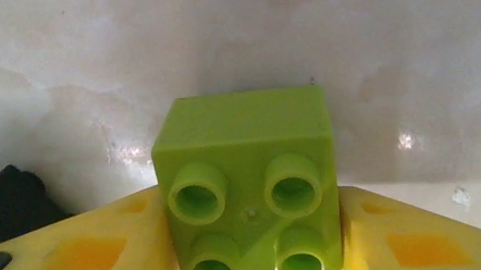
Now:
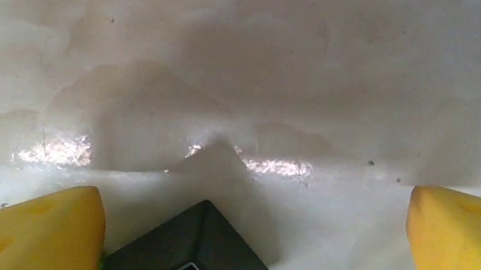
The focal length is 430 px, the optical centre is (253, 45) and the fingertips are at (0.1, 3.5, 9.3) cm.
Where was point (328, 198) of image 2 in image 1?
[138, 166]
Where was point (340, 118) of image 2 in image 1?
[127, 73]
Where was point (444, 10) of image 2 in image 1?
out of view
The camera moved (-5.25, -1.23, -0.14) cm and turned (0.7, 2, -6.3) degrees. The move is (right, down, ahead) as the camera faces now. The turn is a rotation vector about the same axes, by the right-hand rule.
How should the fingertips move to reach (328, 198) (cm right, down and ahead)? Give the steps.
Same point in image 1: (138, 166)
Lens distortion: small
With the camera's turn undone = (138, 166) rotated by (-0.7, -2, 6.3) degrees = (108, 159)
Parallax in x = 108 − 328 = -220 px
Pixels from centre = 108 − 253 = -145 px
Depth = (focal length × move right − pixels from centre × move ahead) ÷ parallax = (430 × (-5.25) − (-145) × (-0.14)) ÷ (-220) = (-2257.5 − 20.3) ÷ (-220) = -2277.8 ÷ (-220) = 10.4 cm
Right of the camera = (x − centre x) × depth ÷ focal length = (328 − 253) × 10.4 ÷ 430 = 1.8 cm
Down from the camera = (y − centre y) × depth ÷ focal length = (198 − 45) × 10.4 ÷ 430 = 3.7 cm
Offset = (right, down, depth) − fingertips = (1.8, 3.7, 10.4) − (0.1, 3.5, 9.3) = (1.7, 0.2, 1.1) cm
If I closed now, would that point be between the fingertips? maybe
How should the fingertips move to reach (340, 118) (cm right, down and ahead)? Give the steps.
Same point in image 1: (127, 73)
Lens distortion: small
With the camera's turn undone = (127, 73) rotated by (-0.7, -2, 6.3) degrees = (108, 64)
Parallax in x = 108 − 340 = -232 px
Pixels from centre = 108 − 253 = -145 px
Depth = (focal length × move right − pixels from centre × move ahead) ÷ parallax = (430 × (-5.25) − (-145) × (-0.14)) ÷ (-232) = (-2257.5 − 20.3) ÷ (-232) = -2277.8 ÷ (-232) = 9.8 cm
Right of the camera = (x − centre x) × depth ÷ focal length = (340 − 253) × 9.8 ÷ 430 = 2.0 cm
Down from the camera = (y − centre y) × depth ÷ focal length = (118 − 45) × 9.8 ÷ 430 = 1.7 cm
Offset = (right, down, depth) − fingertips = (2.0, 1.7, 9.8) − (0.1, 3.5, 9.3) = (1.9, -1.8, 0.5) cm
If I closed now, would that point be between the fingertips? maybe
